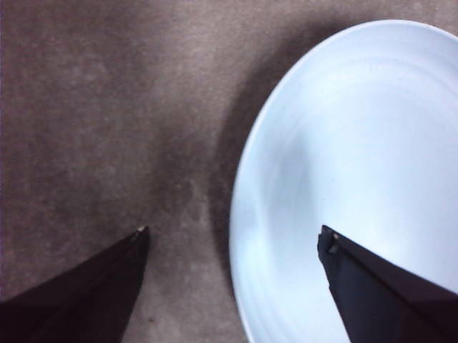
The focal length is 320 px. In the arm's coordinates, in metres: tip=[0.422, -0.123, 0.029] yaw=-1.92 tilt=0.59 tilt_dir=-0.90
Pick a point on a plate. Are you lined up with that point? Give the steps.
Plate: pixel (351, 151)
Where the gripper would land: (234, 237)
Error right in the picture ≈ 0.068 m
Error up in the picture ≈ 0.042 m
Picture right, in the arm's axes = (cos(yaw), sin(yaw)) = (cos(-1.92), sin(-1.92)) = (-0.342, -0.940)
Picture up, in the arm's axes = (-sin(yaw), cos(yaw)) = (0.940, -0.342)
Move = error right × picture right + error up × picture up = 0.068 × (-0.342, -0.940) + 0.042 × (0.940, -0.342) = (0.016, -0.078) m
New position = tip + move = (0.422, -0.123) + (0.016, -0.078) = (0.438, -0.201) m
Distance to move = √(0.016² + (-0.078)²) = 0.080 m
Lined up (within 0.02 m)? 0.080 ≥ 0.02, so no
